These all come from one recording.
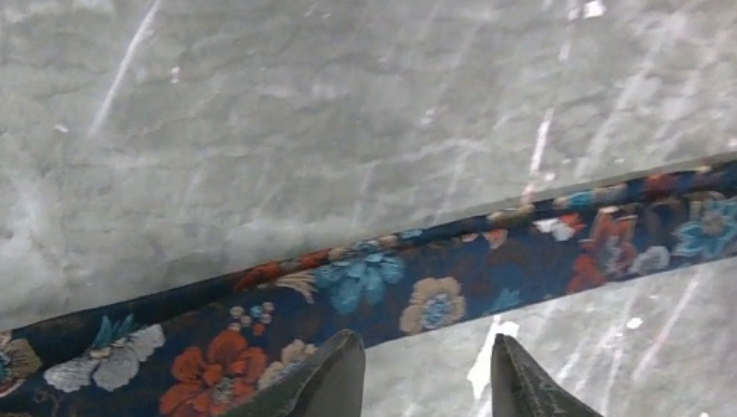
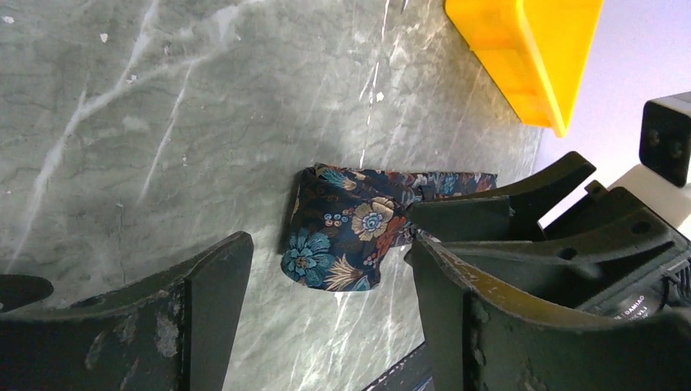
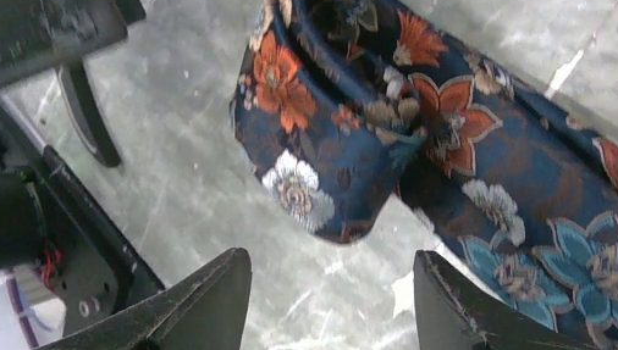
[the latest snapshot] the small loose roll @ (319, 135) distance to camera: 6.0 in
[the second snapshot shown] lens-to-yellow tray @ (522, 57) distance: 11.6 in
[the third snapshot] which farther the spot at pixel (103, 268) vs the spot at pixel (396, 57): the spot at pixel (103, 268)
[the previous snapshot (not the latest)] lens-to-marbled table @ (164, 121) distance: 5.4 in
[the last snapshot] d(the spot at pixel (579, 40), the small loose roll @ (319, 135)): 3.1 in
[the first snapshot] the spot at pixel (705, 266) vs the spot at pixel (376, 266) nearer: the spot at pixel (376, 266)
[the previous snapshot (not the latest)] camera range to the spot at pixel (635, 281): 6.5 in
